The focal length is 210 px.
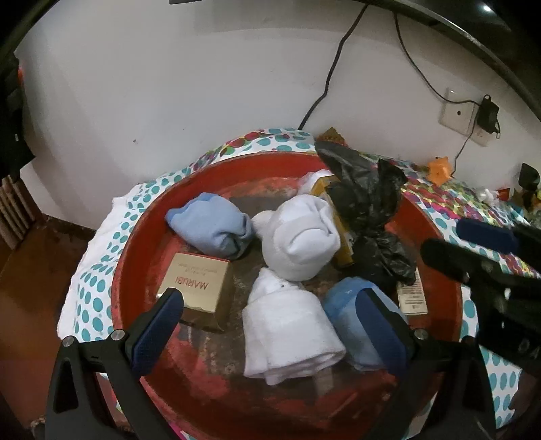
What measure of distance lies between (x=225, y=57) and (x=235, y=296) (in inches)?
16.02

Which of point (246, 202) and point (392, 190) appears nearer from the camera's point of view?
point (392, 190)

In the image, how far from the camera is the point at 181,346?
0.448 feet

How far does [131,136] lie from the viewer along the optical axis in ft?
1.454

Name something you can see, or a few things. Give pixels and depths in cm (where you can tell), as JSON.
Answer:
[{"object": "gold MARUBI box", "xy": [196, 284], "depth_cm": 13.0}, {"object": "black cable", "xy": [327, 84]}, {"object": "folded white cloth", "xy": [287, 328], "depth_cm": 10.6}, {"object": "round red tray", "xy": [135, 243], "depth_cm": 16.7}, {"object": "crumpled black plastic bag", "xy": [369, 210], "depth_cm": 14.3}]

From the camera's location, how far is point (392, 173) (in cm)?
13.4

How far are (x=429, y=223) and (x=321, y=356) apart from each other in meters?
0.192

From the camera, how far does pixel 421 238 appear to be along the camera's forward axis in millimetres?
195

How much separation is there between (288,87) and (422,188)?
12.22 inches

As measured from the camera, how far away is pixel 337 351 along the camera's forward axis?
97mm

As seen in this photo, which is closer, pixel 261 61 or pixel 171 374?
pixel 171 374

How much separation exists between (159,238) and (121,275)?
71mm

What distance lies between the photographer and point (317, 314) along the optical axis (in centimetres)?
11.6

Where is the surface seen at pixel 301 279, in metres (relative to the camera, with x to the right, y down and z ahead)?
(0.022, 0.034, 0.139)

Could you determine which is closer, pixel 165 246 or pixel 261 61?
pixel 165 246

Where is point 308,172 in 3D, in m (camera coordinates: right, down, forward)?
(0.055, -0.080, 0.285)

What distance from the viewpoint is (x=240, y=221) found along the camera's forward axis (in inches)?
6.82

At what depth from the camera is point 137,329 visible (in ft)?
0.216
